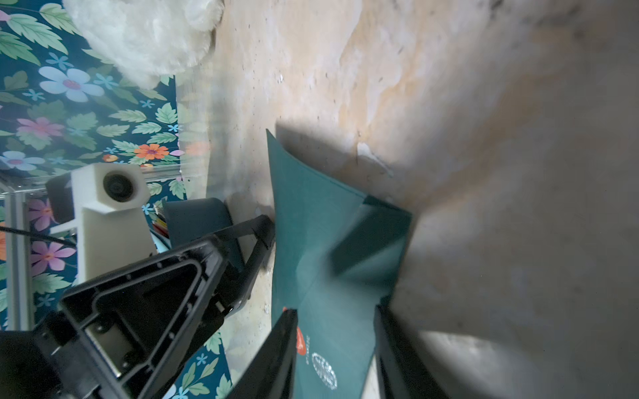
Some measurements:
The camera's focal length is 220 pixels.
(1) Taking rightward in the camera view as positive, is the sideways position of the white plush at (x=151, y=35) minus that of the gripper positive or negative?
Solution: negative
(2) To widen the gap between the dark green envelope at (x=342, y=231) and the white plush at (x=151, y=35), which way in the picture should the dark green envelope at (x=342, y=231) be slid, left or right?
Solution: right
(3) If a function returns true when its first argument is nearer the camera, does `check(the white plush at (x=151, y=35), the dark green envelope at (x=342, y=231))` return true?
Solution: no
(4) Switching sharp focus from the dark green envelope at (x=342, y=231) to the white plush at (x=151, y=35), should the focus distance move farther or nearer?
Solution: farther
